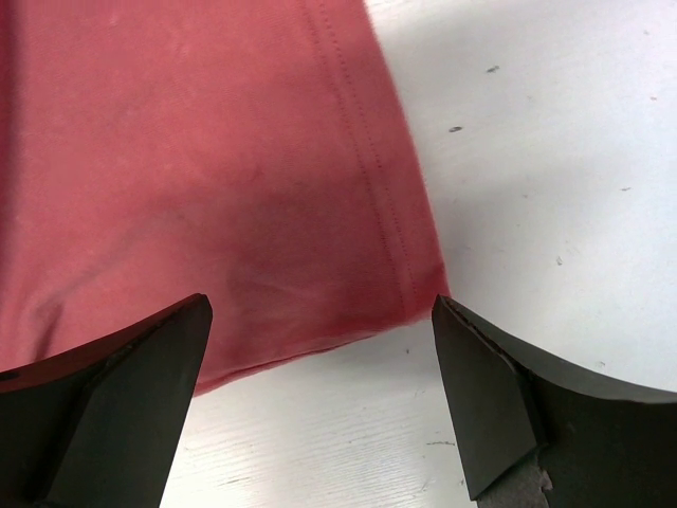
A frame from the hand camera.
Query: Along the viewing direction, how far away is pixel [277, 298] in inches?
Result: 6.8 inches.
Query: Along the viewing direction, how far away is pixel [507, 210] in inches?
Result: 6.4 inches.
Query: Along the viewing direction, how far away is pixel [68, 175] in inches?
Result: 5.7 inches.
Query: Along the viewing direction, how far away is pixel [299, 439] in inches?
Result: 8.4 inches.
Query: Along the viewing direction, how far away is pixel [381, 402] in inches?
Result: 8.0 inches.
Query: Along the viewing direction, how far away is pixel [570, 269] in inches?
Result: 6.9 inches.
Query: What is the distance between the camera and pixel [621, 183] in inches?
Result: 6.2 inches.
